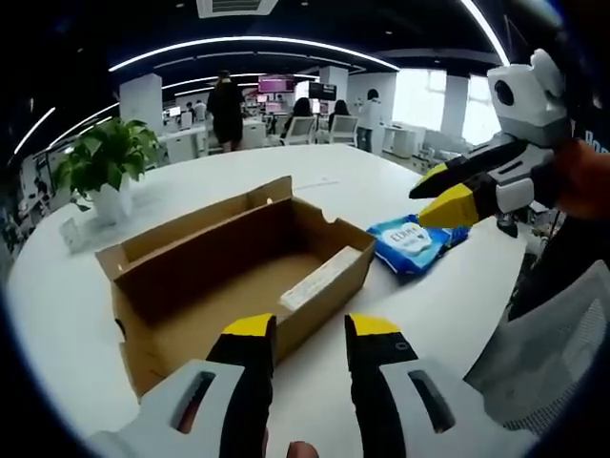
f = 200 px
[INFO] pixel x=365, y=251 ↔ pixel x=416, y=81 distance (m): 6.22
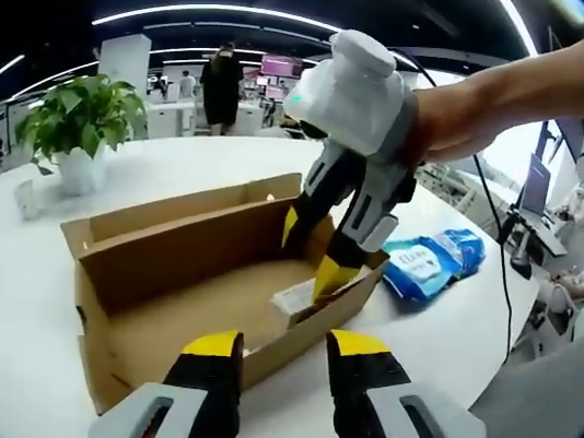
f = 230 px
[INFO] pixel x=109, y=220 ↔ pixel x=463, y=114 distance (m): 0.44
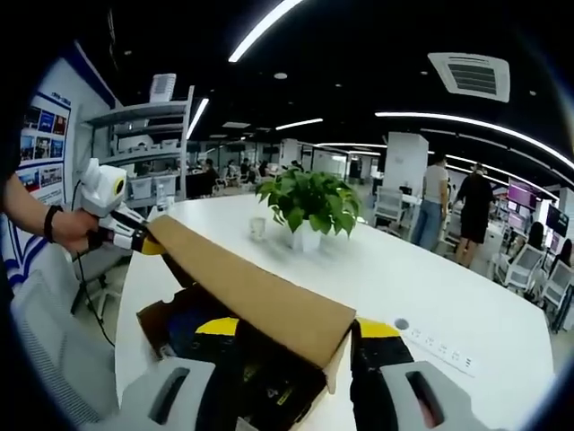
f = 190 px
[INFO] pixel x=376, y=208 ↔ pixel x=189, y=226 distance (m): 2.97
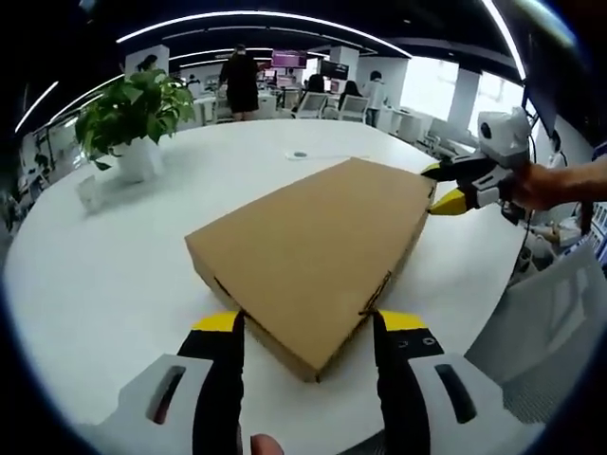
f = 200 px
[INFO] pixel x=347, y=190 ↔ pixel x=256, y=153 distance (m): 0.44
